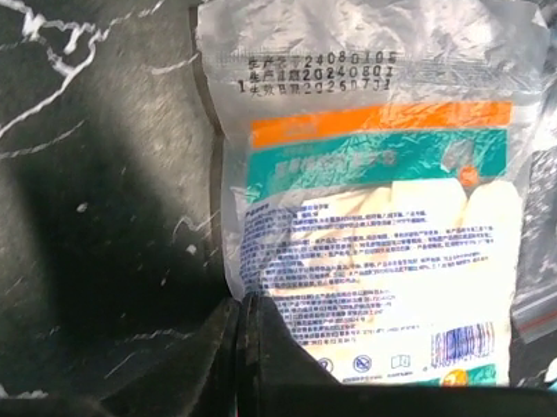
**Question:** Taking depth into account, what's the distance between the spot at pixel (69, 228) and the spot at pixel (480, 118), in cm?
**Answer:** 10.7 centimeters

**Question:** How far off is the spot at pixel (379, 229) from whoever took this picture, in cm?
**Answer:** 13.6 centimeters

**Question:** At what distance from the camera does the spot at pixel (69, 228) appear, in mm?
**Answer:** 130 millimeters

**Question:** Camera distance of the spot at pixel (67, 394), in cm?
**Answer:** 14.0 centimeters

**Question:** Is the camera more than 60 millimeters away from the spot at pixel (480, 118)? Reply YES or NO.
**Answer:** YES

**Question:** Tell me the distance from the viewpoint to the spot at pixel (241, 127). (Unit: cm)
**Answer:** 13.5 centimeters

